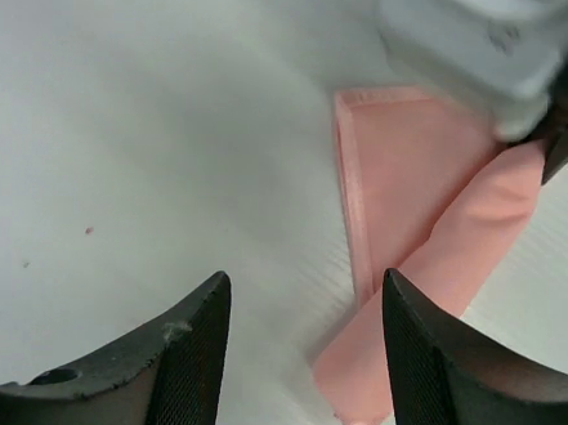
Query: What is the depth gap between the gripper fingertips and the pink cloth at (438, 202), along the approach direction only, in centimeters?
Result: Approximately 8.5 cm.
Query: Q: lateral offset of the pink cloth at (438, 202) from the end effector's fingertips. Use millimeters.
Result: 67 mm right or so.
